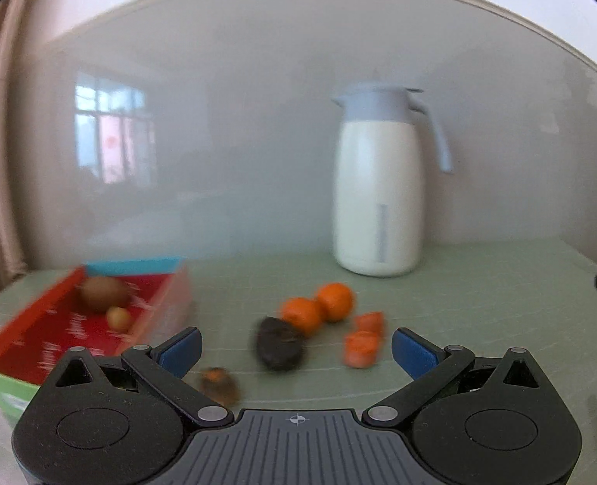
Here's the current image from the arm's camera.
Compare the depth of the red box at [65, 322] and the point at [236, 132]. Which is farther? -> Probably the point at [236, 132].
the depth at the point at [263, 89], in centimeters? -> 43.4 cm, roughly.
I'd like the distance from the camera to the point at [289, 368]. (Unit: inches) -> The depth is 8.7 in.
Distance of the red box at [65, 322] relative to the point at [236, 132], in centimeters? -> About 38.4 cm.
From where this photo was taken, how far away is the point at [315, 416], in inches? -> 2.3 in, roughly.
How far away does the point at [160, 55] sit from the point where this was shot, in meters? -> 0.405 m, roughly.
